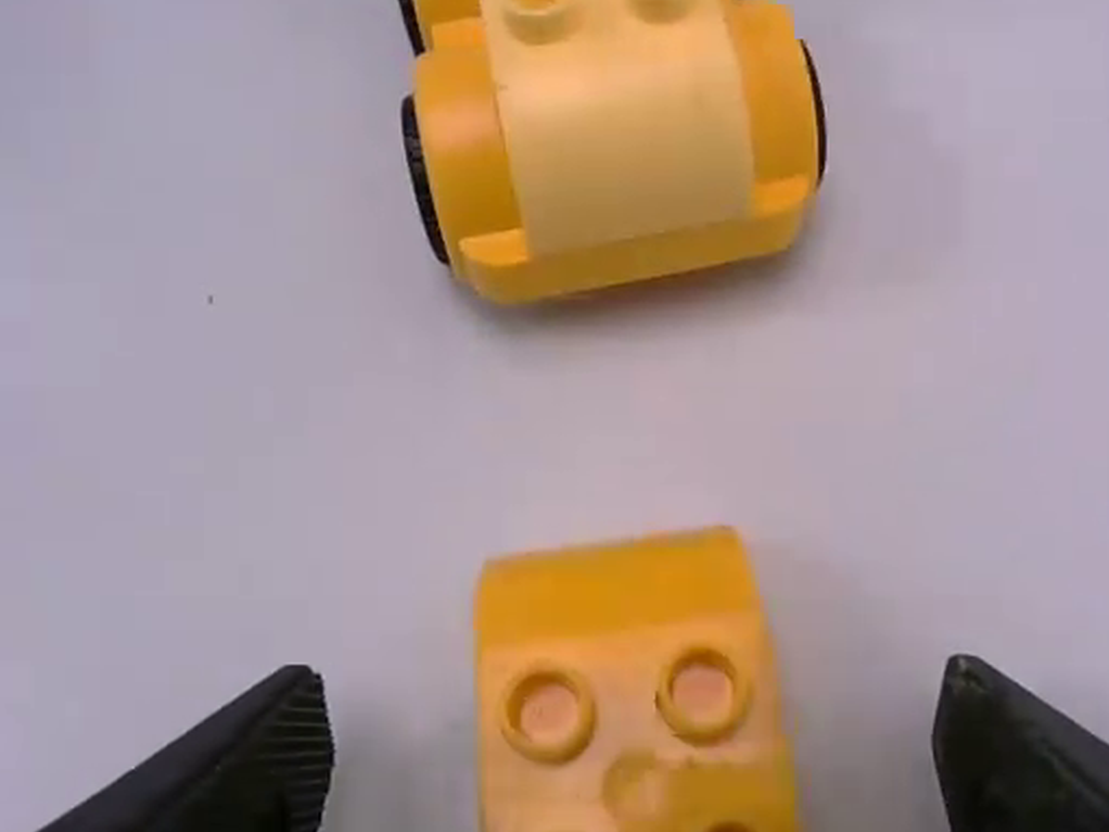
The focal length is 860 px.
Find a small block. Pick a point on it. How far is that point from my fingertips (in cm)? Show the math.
Where the fingertips would meet: pixel (629, 709), depth ≈ 9.5 cm
Small block: pixel (630, 715), depth ≈ 8.3 cm
Ahead = object depth - fingertip depth = 8.3 - 9.5 = -1.2 cm
Right of the fingertips ≈ 0.0 cm
Down from the fingertips ≈ -0.4 cm
Total distance = sqrt(ahead^2 + right^2 + down^2) = sqrt((-1.2)^2 + 0.0^2 + (-0.4)^2) = 1.3 cm
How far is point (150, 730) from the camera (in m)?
0.109
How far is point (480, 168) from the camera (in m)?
0.113
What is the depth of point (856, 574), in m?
0.115
